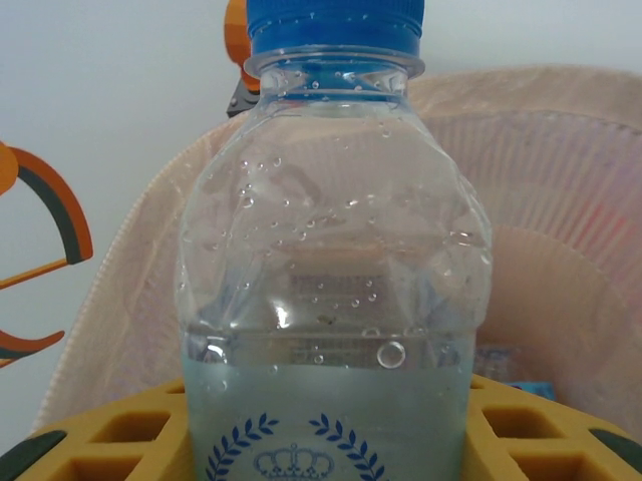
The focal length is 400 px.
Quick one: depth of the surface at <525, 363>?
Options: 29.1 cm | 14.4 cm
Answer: 29.1 cm
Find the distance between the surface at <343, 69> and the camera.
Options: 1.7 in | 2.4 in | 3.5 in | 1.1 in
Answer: 2.4 in
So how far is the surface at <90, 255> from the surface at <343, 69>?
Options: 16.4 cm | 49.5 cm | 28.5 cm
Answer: 28.5 cm
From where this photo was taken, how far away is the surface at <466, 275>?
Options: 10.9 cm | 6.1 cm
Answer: 6.1 cm
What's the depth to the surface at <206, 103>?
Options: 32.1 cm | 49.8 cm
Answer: 32.1 cm
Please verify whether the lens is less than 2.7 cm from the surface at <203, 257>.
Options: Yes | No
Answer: No
